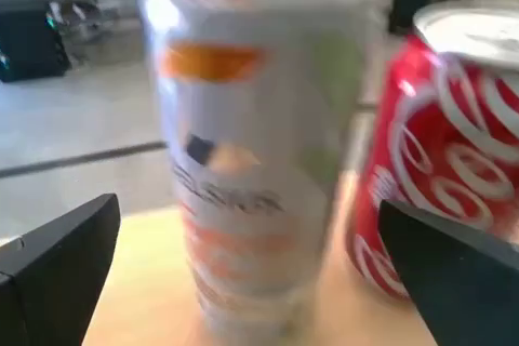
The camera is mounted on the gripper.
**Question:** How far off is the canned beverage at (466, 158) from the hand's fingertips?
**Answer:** Around 0.069 metres.

